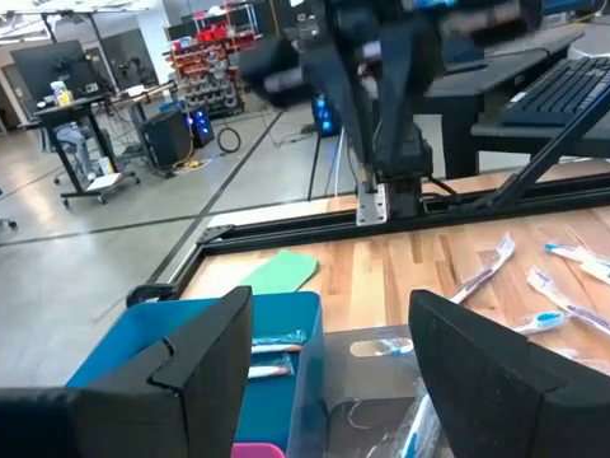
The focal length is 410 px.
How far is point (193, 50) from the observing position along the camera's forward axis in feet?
17.07

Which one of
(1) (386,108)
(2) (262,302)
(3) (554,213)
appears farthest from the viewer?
(3) (554,213)

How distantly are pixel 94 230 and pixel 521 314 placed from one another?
3.60 m

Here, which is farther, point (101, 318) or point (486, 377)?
point (101, 318)

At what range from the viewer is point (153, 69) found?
5127 millimetres

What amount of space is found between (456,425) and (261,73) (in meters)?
0.26

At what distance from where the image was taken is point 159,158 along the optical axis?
14.309 ft

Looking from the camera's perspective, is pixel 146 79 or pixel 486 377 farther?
pixel 146 79

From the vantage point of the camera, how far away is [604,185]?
641 mm

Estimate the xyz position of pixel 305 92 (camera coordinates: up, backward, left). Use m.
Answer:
(0.104, -0.314, 0.000)

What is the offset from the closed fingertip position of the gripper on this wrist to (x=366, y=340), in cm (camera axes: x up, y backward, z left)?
(-10.8, -36.5, -6.3)

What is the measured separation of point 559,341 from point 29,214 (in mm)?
4922

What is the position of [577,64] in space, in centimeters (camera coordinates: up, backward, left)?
(38.9, -98.4, -64.4)

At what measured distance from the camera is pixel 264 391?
43.7 centimetres

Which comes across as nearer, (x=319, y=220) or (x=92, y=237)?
(x=319, y=220)

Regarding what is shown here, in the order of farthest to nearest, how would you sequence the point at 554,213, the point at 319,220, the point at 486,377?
the point at 319,220 > the point at 554,213 > the point at 486,377

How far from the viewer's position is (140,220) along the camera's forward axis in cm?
342.1

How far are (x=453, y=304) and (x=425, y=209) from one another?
2.006 feet

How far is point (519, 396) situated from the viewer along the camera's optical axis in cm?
6.3

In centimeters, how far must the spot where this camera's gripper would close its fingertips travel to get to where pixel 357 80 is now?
19.7

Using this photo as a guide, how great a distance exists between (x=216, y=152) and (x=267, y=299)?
445.2 centimetres

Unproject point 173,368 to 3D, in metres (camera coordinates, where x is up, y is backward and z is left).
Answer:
(-0.022, -0.064, 0.021)

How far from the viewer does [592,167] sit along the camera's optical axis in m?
0.71

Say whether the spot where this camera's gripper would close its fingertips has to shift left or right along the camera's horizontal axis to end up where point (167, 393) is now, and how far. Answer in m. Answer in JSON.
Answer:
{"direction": "left", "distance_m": 0.026}

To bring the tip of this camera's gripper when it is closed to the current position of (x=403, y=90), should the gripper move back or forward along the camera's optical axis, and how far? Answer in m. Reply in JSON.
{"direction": "forward", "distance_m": 0.135}

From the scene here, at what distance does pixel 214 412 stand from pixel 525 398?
51 mm

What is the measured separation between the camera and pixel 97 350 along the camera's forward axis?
1.490 ft
